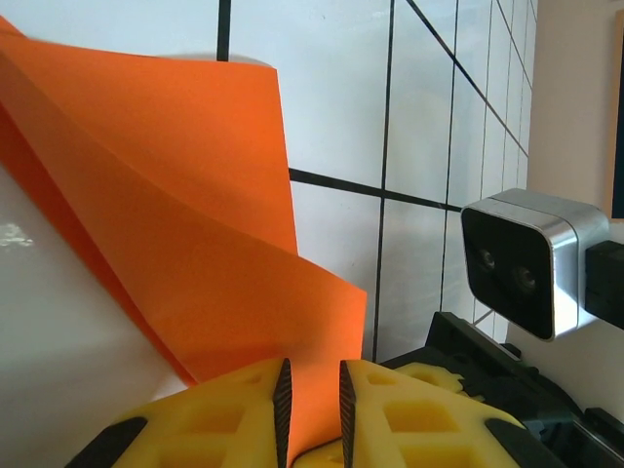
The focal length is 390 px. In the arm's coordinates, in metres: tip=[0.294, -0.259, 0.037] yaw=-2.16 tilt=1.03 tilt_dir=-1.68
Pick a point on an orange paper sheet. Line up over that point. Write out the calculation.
Orange paper sheet: at (150, 158)
Spot straight below the gripper: (252, 358)
Error right in the image ≈ -0.026 m
Error up in the image ≈ 0.051 m
Image right, in the arm's axes = (cos(yaw), sin(yaw)) = (cos(-2.16), sin(-2.16)) = (-0.556, -0.831)
Image up, in the arm's axes = (-sin(yaw), cos(yaw)) = (0.831, -0.556)
Move = error right × image right + error up × image up = -0.026 × (-0.556, -0.831) + 0.051 × (0.831, -0.556) = (0.057, -0.007) m
New position = tip + move = (0.294, -0.259) + (0.057, -0.007) = (0.351, -0.266) m
Length of the move = √(0.057² + (-0.007)²) = 0.057 m
Lined up to begin with (within 0.02 m)? 0.057 ≥ 0.02, so no
